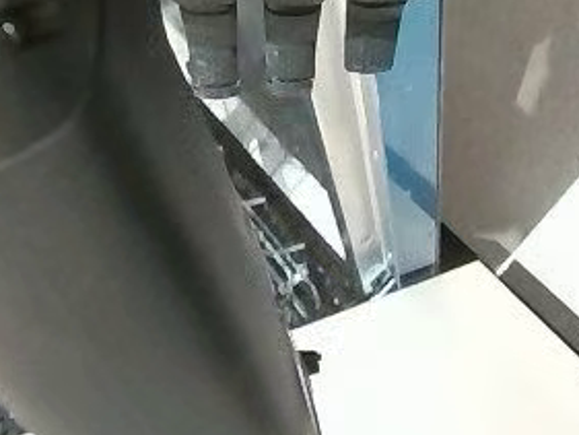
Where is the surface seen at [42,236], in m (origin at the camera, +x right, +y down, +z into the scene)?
(-0.024, 0.002, 0.059)

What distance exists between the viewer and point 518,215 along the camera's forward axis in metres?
0.717

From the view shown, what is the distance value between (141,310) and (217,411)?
0.021m

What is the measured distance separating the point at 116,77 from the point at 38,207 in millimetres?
14

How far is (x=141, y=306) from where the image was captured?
67 millimetres

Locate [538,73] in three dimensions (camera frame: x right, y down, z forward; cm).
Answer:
(25.3, -14.8, 66.6)

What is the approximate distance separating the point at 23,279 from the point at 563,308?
711 mm

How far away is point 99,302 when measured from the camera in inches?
2.55

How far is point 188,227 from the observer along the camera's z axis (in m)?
0.069

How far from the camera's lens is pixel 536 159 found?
68.4 cm

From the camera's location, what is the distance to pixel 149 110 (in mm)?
62

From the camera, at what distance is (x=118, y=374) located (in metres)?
0.070

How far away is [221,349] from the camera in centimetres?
7.6

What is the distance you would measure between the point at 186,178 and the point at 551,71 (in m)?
0.663

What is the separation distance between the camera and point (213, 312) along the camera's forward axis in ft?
0.241

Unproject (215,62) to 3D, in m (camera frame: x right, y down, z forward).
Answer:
(-0.020, -0.041, 0.164)
